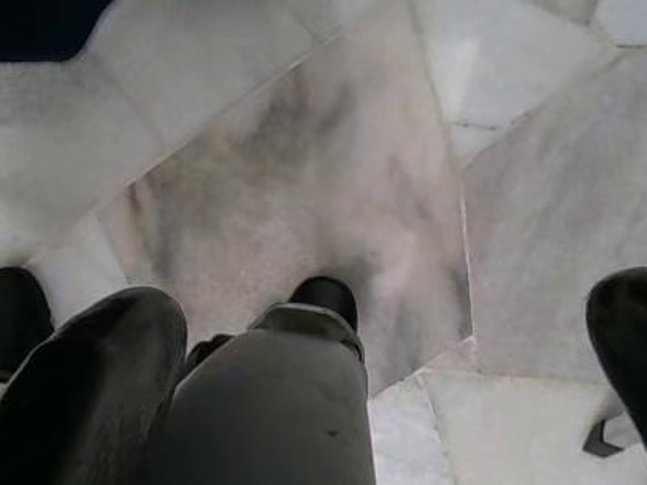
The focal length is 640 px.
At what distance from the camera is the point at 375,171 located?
1.970ft

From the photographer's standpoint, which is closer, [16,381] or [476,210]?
[16,381]

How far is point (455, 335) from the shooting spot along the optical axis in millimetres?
606

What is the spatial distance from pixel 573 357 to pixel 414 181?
0.220 m

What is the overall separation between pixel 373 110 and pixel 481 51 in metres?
0.109

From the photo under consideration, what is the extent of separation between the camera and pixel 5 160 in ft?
2.012

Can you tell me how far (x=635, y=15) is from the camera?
0.586 m

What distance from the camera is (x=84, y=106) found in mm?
607

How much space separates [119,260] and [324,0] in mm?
312

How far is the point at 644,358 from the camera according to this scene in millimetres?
89

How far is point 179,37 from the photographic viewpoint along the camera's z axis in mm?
600

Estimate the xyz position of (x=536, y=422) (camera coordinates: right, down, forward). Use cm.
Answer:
(20.1, 17.0, 60.5)

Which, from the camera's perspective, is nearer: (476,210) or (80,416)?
(80,416)

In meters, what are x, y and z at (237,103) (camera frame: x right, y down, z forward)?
(-0.081, -0.130, 0.602)

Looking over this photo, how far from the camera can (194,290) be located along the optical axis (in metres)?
0.614

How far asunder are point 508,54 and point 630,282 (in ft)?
1.774

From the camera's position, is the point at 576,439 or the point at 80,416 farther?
the point at 576,439

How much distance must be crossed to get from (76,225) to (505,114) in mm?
419

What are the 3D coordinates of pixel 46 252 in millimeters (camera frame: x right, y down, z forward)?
(-274, 10, 618)

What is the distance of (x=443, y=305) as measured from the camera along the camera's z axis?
1.985 ft

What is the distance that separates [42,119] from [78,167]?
0.058 m
